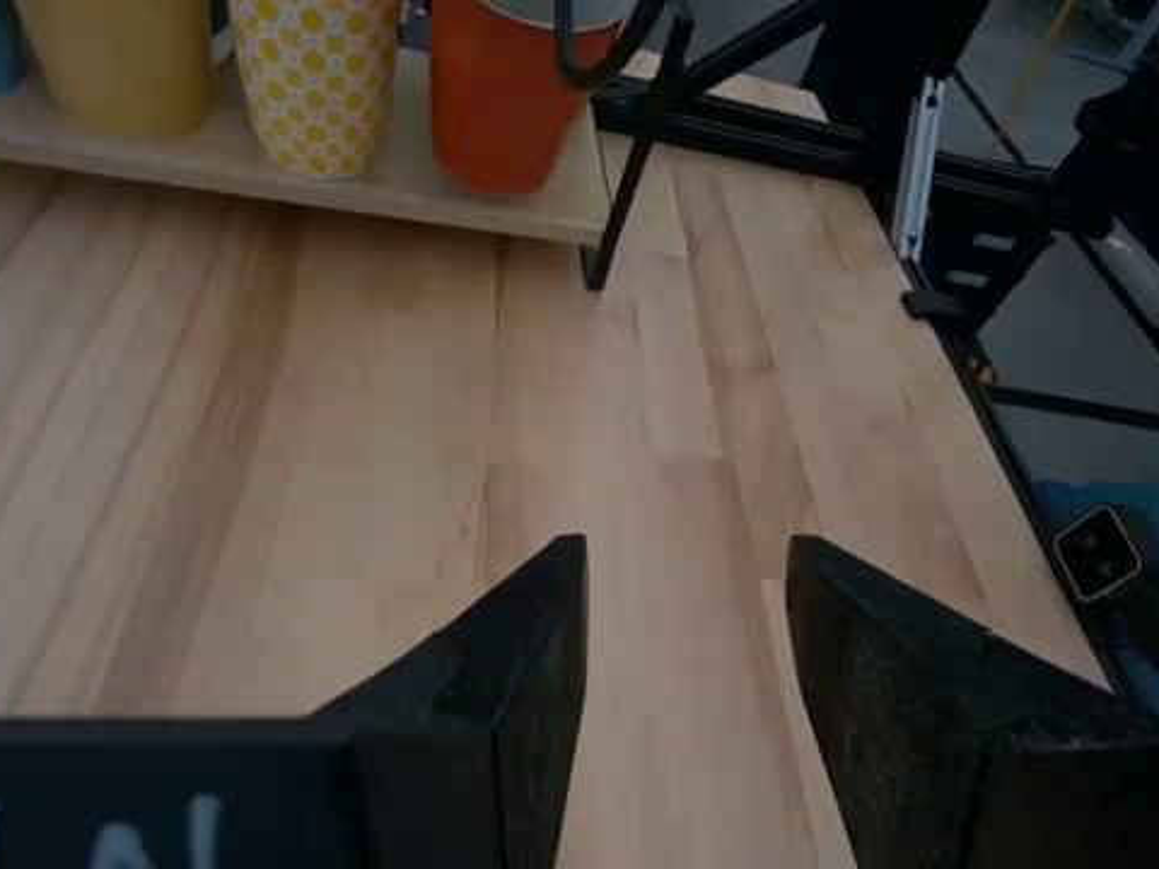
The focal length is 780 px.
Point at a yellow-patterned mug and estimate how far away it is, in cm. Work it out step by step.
Position in the image: (312, 44)
Opposite edges: (245, 89), (392, 89)
Apparent size = 392 - 245 = 147 px
True size: about 7.5 cm
Depth = focal length * true size / apparent size = 780 * 7.5 / 147 = 39.8 cm
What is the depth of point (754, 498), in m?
0.437
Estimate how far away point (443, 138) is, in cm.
45.3
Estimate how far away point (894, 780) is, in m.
0.075
